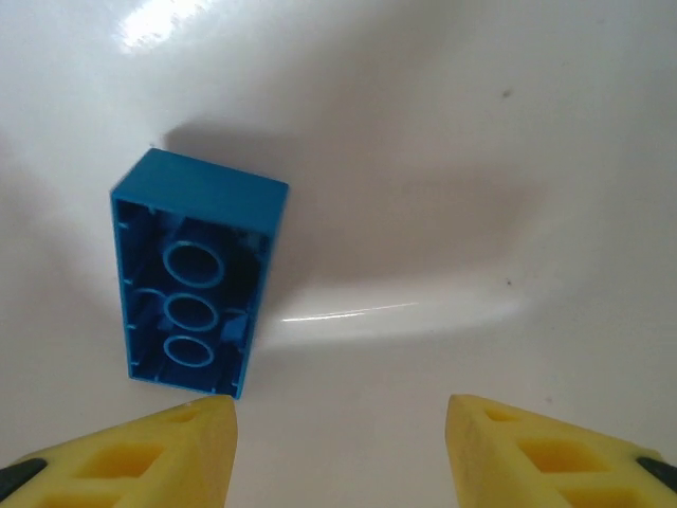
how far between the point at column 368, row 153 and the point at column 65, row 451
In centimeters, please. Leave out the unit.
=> 10.2
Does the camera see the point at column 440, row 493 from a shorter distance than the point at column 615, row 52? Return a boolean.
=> False
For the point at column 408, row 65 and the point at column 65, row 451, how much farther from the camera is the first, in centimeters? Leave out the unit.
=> 5.5
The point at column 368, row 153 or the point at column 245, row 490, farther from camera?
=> point at column 245, row 490
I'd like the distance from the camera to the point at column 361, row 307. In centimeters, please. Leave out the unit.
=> 13.3
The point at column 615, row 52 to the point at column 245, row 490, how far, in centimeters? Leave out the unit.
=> 17.9
